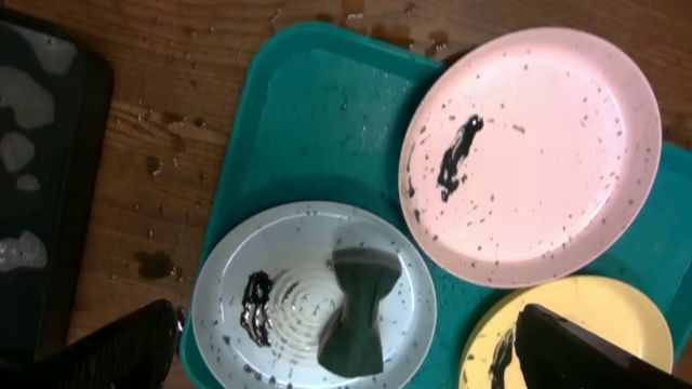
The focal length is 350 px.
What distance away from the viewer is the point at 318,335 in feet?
0.958

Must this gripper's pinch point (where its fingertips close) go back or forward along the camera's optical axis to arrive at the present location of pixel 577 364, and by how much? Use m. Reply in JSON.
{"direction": "back", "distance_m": 0.024}

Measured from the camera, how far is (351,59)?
0.251m

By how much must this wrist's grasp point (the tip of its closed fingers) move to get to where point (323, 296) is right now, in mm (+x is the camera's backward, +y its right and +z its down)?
(-189, -18, 48)

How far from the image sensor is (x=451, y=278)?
0.292m

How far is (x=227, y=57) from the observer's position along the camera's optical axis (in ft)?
0.817

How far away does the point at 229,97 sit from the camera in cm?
25.5

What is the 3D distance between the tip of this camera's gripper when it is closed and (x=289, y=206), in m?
0.170

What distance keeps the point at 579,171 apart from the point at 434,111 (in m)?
0.124

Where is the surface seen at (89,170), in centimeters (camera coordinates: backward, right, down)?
(-25.1, -18.6, -1.8)

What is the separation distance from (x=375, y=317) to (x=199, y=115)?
197 mm

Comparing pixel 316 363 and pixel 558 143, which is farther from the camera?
pixel 316 363

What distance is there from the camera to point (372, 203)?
0.898 feet

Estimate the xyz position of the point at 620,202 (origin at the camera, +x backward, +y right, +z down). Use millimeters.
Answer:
(-266, 209, 6)

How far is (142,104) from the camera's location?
0.252m

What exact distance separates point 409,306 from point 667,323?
23.8 cm

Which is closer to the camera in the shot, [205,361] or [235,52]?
[235,52]

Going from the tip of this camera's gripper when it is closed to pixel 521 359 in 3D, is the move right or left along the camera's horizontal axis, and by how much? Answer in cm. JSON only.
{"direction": "right", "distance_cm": 4.8}

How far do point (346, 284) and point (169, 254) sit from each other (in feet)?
0.467

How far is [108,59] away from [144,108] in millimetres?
39

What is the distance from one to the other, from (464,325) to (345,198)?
0.504 ft

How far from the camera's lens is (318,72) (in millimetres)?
252

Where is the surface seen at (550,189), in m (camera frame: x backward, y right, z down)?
(-0.270, 0.158, -0.004)

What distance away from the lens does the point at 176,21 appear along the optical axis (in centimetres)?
24.2

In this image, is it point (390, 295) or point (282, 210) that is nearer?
point (282, 210)
